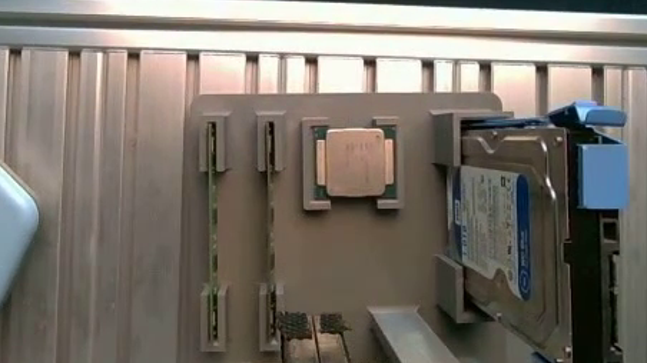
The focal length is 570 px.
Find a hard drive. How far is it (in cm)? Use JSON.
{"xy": [536, 255], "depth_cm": 25.0}
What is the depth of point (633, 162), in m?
0.391
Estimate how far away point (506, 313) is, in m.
0.280
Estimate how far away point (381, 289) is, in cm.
37.0
